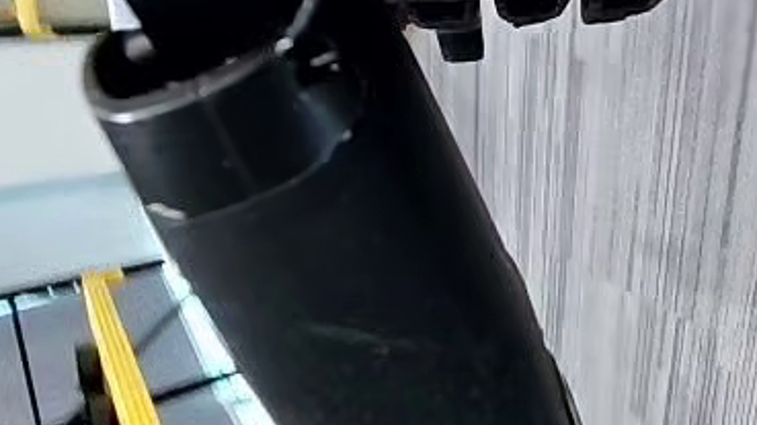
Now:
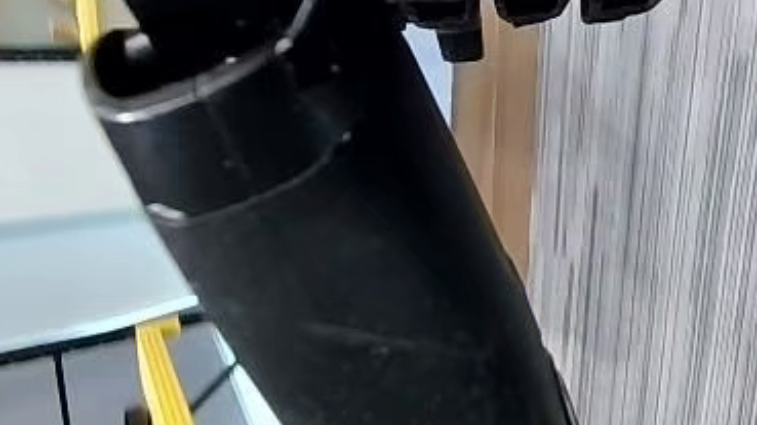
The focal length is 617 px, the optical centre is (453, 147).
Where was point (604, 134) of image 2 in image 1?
[461, 94]
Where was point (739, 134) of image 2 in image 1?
[544, 91]
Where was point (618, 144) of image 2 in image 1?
[471, 102]
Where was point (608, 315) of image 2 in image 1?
hidden
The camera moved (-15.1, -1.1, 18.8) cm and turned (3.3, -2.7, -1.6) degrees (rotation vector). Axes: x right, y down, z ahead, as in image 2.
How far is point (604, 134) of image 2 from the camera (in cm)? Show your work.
Match in image 1: (461, 94)
Lens distortion: small
Without the rotation = (461, 94) rotated by (-3.3, 2.7, 1.6) degrees = (491, 130)
Disparity in x = 491 − 604 = -113 px
Pixels from centre = 491 − 453 = 38 px
Depth = (focal length × move right − pixels from centre × move ahead) ÷ disparity = (617 × (-15.1) − 38 × 18.8) ÷ (-113) = (-9316.7 − 714.4) ÷ (-113) = -10031.1 ÷ (-113) = 88.8 cm
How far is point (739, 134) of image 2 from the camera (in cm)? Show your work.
Match in image 1: (544, 91)
Lens distortion: small
Without the rotation = (544, 91) rotated by (-3.3, 2.7, 1.6) degrees = (575, 129)
Disparity in x = 575 − 739 = -164 px
Pixels from centre = 575 − 453 = 122 px
Depth = (focal length × move right − pixels from centre × move ahead) ÷ disparity = (617 × (-15.1) − 122 × 18.8) ÷ (-164) = (-9316.7 − 2293.6) ÷ (-164) = -11610.3 ÷ (-164) = 70.8 cm
